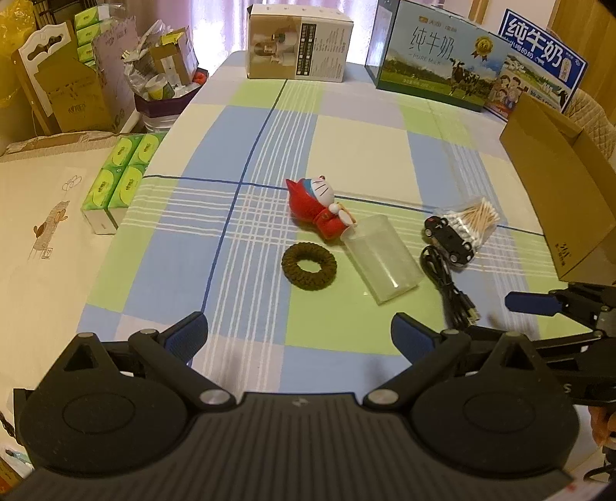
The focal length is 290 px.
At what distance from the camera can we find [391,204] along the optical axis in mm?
326

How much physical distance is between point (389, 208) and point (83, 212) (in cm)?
61.6

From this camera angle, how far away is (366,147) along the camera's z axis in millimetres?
383

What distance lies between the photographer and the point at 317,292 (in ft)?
0.834

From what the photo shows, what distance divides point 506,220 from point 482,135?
235 mm

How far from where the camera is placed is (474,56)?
1.346 ft

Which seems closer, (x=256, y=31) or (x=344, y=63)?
(x=256, y=31)

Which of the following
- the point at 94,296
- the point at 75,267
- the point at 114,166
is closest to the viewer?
the point at 94,296

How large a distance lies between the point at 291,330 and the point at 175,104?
0.946 metres

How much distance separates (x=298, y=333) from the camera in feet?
0.758

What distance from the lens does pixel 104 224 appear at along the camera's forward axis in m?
0.543

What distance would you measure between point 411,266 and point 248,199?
183 millimetres

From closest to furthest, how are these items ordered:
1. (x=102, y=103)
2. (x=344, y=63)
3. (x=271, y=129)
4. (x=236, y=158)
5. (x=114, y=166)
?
(x=236, y=158), (x=271, y=129), (x=344, y=63), (x=114, y=166), (x=102, y=103)

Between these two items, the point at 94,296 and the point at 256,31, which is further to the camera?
the point at 256,31

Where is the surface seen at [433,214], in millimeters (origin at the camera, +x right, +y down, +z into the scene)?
(162, -38, 324)

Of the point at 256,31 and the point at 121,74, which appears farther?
the point at 121,74

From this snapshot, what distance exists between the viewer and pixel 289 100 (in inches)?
17.12

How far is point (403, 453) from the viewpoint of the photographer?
0.041 m

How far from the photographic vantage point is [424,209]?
32.6 cm

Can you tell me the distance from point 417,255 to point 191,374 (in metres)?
0.269

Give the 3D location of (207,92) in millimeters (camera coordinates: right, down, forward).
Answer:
(-163, -270, 436)

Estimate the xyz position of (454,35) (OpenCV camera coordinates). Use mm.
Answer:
(294, -401, 379)

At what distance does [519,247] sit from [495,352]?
34.5 cm
